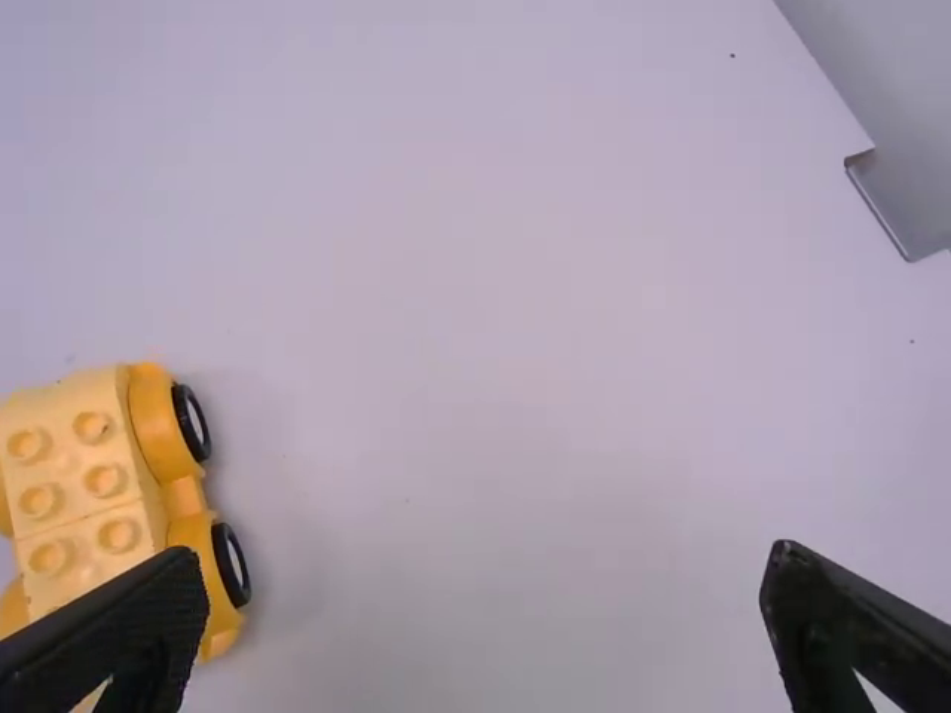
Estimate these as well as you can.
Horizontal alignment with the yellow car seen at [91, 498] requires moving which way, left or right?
left

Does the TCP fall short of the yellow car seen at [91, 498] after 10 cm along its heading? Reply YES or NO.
NO

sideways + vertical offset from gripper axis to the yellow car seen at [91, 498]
left: 10.6 cm, then down: 2.9 cm

